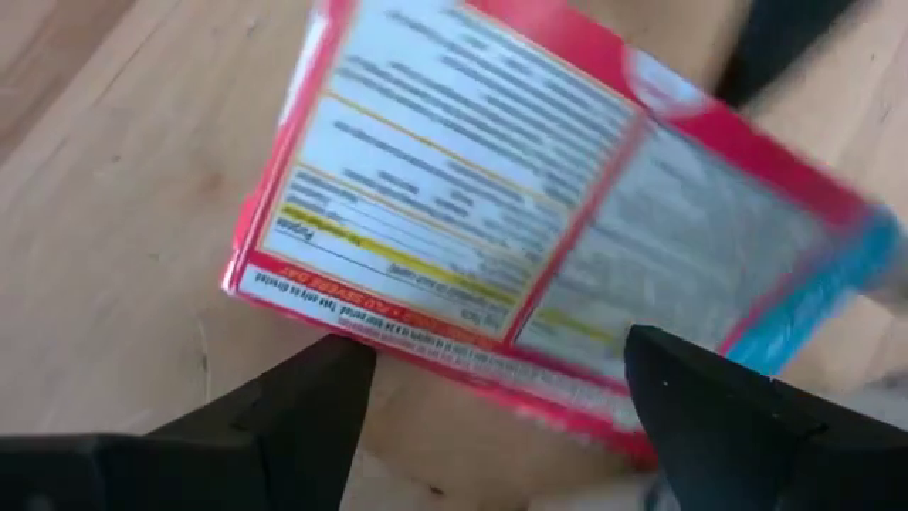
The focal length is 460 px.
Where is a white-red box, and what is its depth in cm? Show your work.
Location: (539, 213)
Endpoints: (500, 398), (643, 52)
Span in the image = √((643 − 500)² + (398 − 52)²) = 374 px
True span ≈ 7.7 cm
Distance = focal length × true span / span in the image = 460 × 7.7 / 374 = 9.5 cm
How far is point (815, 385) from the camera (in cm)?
14.2
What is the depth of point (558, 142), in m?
0.084
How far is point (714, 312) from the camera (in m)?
0.102
